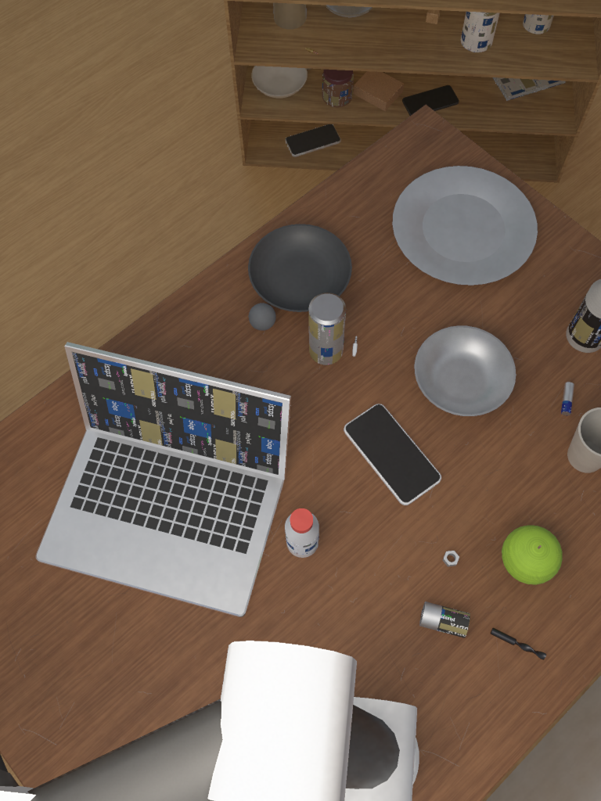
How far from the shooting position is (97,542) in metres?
1.169

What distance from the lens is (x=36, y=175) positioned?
237.7 centimetres

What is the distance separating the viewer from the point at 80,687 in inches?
43.35

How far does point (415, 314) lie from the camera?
132.6cm

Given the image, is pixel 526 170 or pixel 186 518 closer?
pixel 186 518

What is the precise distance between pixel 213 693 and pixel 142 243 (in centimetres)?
146.9

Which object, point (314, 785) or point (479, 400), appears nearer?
point (314, 785)

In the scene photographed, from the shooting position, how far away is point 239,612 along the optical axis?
1.127 meters

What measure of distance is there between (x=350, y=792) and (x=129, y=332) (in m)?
0.751

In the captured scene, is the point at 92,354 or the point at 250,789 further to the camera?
the point at 92,354

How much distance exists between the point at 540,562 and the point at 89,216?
1.685 m

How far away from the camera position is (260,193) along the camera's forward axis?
2341 millimetres

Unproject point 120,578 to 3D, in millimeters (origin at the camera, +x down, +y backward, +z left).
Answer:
(245, -1148, 249)

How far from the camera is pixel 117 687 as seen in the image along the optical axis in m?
1.101

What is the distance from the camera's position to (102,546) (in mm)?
1167

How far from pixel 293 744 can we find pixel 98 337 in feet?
5.606

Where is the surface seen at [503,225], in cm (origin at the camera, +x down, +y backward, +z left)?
(-29.1, -138.8, -33.8)
